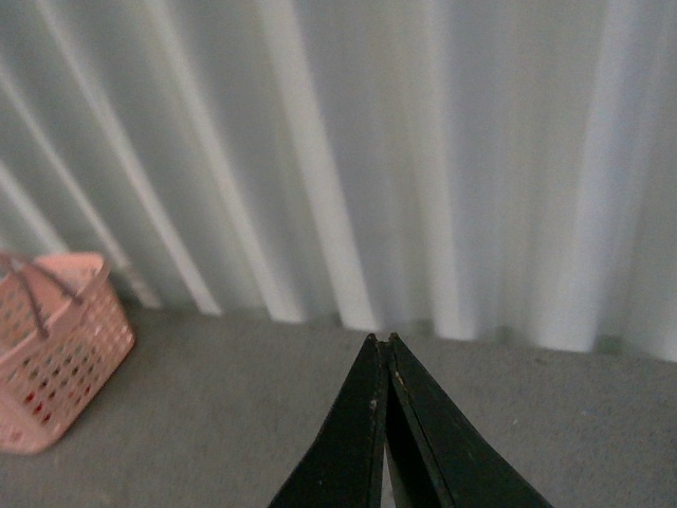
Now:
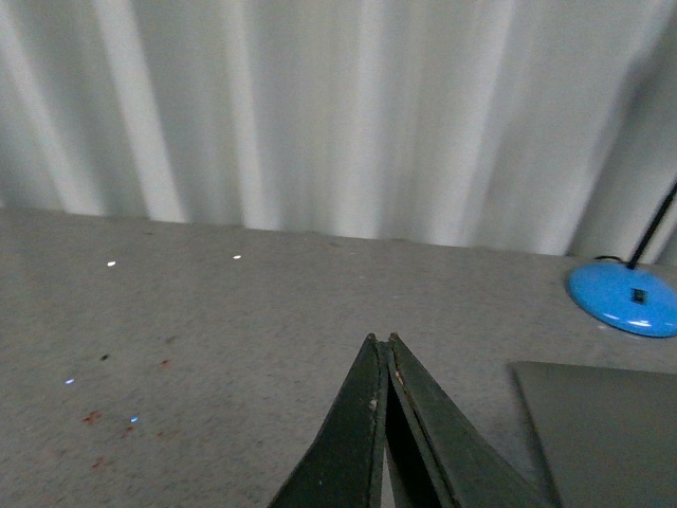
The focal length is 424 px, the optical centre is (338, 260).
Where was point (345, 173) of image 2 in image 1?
[554, 293]
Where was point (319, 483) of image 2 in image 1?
on the gripper
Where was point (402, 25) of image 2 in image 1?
[633, 147]
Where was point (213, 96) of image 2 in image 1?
[406, 222]
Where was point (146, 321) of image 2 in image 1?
hidden
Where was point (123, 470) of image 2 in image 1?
out of view
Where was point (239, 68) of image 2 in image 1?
[437, 203]
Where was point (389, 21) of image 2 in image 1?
[617, 146]
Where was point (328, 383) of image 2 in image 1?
out of view
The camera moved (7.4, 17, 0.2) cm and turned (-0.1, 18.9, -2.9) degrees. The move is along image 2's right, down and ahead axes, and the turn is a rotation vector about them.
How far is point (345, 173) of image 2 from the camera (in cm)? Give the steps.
Match in image 1: (554, 293)
Lens distortion: small
With the camera's turn undone = (554, 293) rotated by (0.1, -18.9, 2.9) degrees = (397, 295)
Shift in y = 295 - 173 = 122 px
Pixels from centre = 295 - 260 = 35 px
Depth = (focal length * move down - pixels from centre * move ahead) / shift = (424 * 17 - 35 * 0.2) / 122 = (7208 - 7) / 122 = 7201 / 122 = 59.0 cm
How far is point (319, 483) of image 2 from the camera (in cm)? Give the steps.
Match in image 1: it moves with the camera, so can't triangulate
Depth: about 5.9 cm
